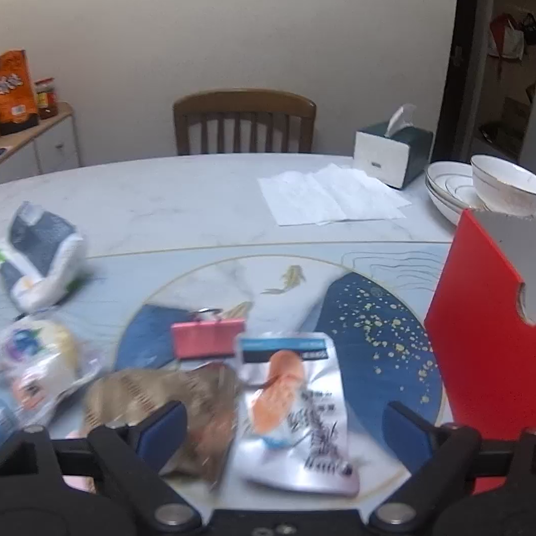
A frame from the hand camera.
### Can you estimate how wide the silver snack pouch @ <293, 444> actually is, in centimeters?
Somewhere near 6.1 cm.

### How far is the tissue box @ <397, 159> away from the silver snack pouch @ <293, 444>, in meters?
Approximately 0.444 m.

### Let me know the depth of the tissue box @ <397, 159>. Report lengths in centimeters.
Its depth is about 49.0 cm.

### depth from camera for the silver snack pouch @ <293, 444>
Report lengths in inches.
It's about 7.9 in away.

